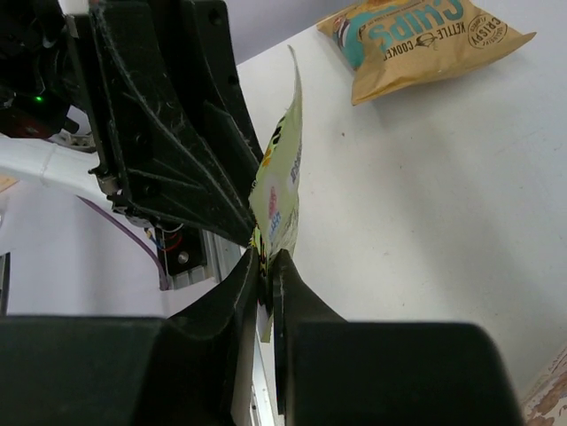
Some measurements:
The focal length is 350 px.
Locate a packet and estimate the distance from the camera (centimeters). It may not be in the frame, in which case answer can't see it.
[283, 178], 13.4 cm

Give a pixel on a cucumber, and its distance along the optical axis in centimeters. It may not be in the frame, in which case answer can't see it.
can't see it

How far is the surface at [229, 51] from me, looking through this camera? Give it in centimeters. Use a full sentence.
The surface at [229, 51] lies at roughly 18.5 cm from the camera.

